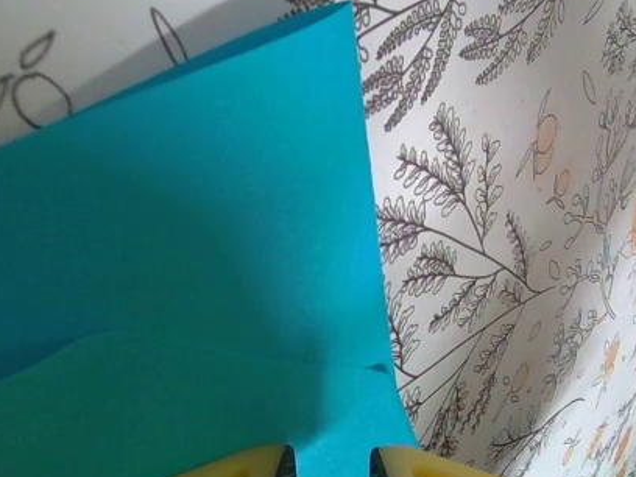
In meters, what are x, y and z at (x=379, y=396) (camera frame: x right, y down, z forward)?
(0.011, 0.028, 0.107)

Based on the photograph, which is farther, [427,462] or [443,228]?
[443,228]

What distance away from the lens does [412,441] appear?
0.391 ft

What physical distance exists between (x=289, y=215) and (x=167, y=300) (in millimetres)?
19

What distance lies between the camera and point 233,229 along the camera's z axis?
0.238 ft

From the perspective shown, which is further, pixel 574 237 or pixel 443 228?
pixel 574 237

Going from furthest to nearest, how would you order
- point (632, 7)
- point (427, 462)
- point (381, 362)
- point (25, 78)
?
point (632, 7) > point (381, 362) > point (427, 462) > point (25, 78)

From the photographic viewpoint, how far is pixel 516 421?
0.575 ft

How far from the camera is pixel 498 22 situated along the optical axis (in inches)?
4.19

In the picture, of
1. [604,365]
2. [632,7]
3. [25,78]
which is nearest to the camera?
[25,78]

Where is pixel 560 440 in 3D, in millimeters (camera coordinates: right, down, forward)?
(88, 73, 217)

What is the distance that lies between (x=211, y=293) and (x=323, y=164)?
0.87 inches

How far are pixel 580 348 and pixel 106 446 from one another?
0.176 meters

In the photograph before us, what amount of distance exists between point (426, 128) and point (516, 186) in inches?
1.59

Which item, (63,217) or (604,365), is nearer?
(63,217)

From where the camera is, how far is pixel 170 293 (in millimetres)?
69

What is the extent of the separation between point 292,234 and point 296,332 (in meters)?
0.016

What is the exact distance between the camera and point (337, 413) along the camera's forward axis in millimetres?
100

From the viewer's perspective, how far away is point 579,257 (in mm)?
174

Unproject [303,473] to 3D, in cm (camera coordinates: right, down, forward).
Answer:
(-0.2, 3.8, 9.8)

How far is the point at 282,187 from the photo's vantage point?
76mm

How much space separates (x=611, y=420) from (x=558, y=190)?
0.174m

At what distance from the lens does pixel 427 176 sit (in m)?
0.104
